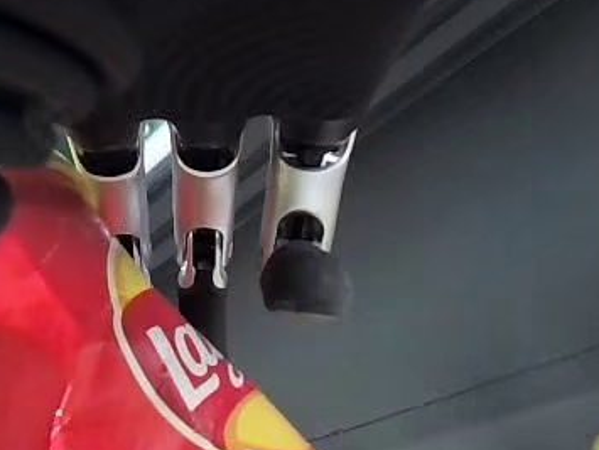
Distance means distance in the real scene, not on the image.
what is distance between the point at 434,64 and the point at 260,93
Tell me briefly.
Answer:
Just about 0.442 meters.
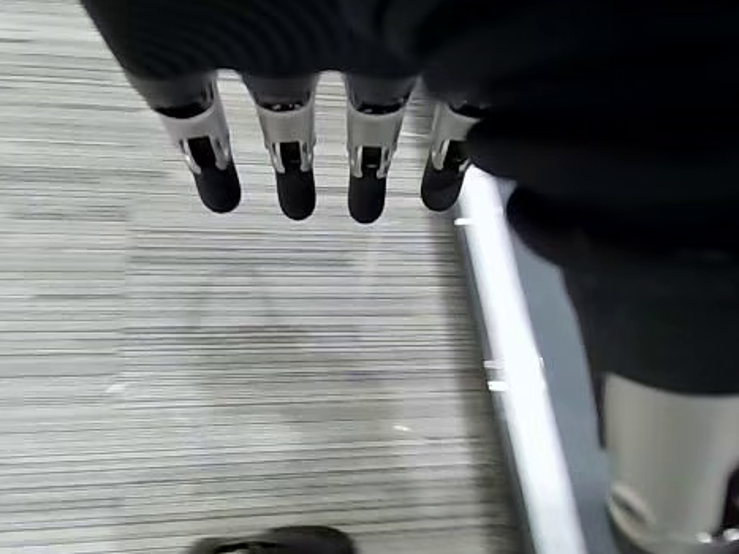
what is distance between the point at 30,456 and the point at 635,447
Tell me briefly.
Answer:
Just about 0.625 meters.
